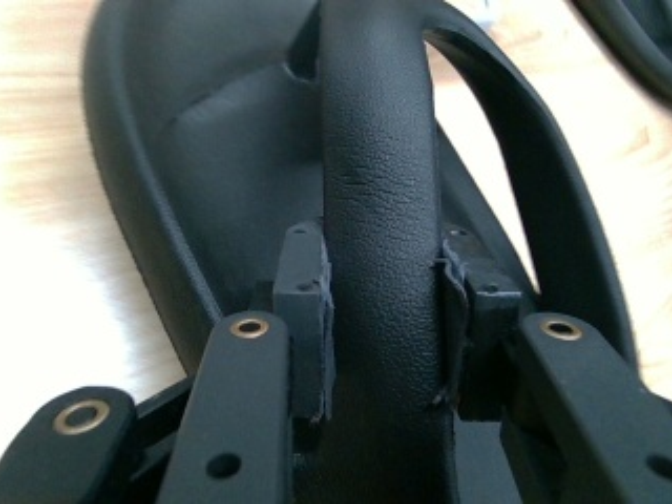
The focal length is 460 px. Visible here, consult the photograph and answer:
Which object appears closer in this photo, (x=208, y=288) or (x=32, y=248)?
(x=208, y=288)

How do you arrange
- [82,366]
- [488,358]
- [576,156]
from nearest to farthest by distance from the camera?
[488,358] < [82,366] < [576,156]

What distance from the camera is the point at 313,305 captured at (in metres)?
0.074

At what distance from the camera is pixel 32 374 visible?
14.0 cm

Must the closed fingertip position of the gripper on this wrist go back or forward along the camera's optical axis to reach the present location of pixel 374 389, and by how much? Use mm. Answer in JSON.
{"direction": "back", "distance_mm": 29}

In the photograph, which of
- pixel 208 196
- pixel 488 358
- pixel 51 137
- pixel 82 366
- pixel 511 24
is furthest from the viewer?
pixel 511 24

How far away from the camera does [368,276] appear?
8.4 cm

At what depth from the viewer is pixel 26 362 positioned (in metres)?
0.141

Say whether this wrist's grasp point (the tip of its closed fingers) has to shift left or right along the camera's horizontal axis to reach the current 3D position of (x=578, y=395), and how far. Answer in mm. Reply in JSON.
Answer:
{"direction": "right", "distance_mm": 23}

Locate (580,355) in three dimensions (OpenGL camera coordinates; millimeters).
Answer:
(35, -15, -66)

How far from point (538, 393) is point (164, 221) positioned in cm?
7.4

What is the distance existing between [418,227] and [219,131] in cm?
6.4

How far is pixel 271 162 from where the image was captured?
4.92 inches

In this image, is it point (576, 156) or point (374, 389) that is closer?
point (374, 389)

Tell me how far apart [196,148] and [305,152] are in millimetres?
36

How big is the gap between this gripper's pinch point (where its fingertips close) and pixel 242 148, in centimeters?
4.6

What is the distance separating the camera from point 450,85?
0.903 ft

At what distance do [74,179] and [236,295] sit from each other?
113mm

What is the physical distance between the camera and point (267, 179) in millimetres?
121

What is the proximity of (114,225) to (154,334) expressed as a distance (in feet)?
0.145

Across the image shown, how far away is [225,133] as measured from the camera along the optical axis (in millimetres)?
120

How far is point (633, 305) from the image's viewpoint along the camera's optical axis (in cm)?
25.7

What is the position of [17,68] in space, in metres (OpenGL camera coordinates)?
(-0.126, 0.073, -0.178)

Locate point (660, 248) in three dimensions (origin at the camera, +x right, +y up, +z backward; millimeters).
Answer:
(205, 2, -288)

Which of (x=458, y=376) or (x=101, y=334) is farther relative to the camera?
(x=101, y=334)

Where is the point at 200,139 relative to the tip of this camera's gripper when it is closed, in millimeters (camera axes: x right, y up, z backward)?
(-42, 30, -1)

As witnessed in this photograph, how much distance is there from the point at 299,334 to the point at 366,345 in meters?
0.015
